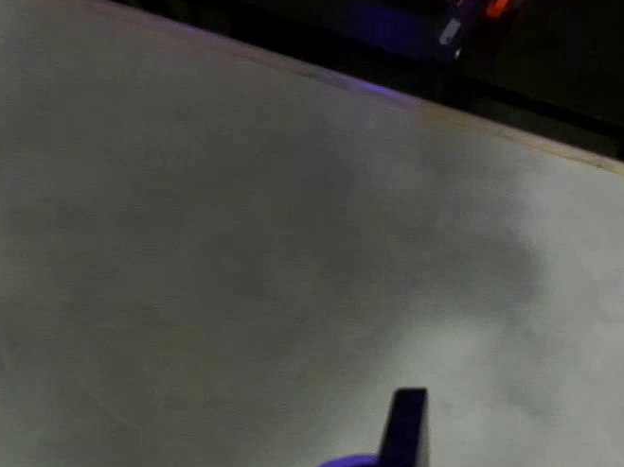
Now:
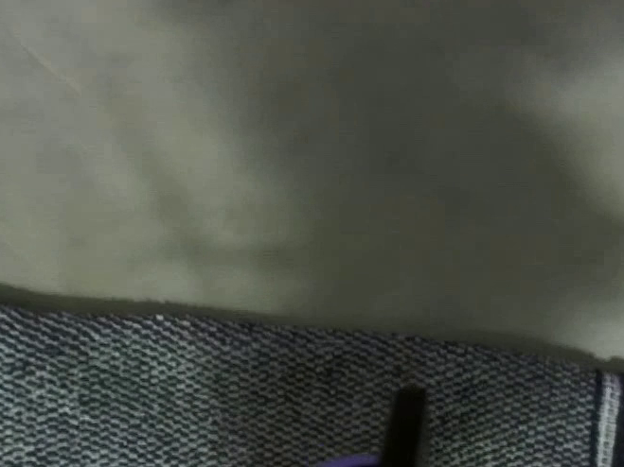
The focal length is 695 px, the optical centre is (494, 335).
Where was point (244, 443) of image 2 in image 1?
out of view
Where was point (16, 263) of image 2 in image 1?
out of view
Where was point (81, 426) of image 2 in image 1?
out of view
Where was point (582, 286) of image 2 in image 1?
out of view
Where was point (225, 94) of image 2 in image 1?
[267, 435]
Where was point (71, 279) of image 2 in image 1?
out of view
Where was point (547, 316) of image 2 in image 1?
out of view
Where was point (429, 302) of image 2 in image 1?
out of view
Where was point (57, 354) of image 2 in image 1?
out of view
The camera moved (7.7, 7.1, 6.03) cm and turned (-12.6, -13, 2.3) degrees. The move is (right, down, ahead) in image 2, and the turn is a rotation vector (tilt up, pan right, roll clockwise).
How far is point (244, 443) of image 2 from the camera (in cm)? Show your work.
In image 1: out of view, so can't triangulate
Estimated depth ≈ 26.2 cm
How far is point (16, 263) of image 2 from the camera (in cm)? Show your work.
In image 1: out of view, so can't triangulate
Estimated depth ≈ 27.0 cm
